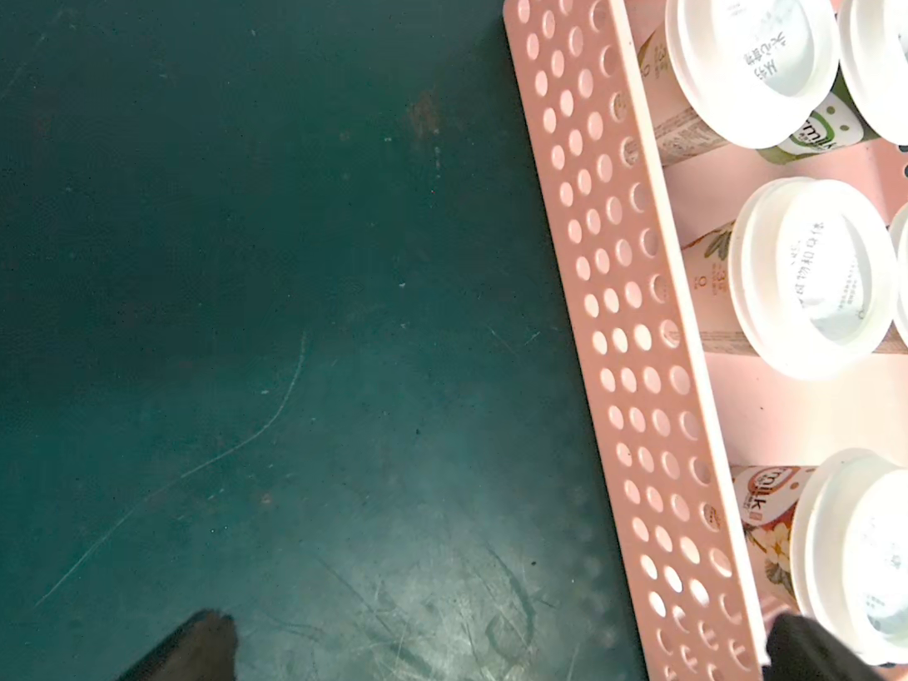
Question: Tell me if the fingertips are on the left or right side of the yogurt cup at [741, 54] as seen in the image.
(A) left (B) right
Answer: (A) left

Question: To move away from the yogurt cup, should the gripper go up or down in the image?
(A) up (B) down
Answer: (B) down

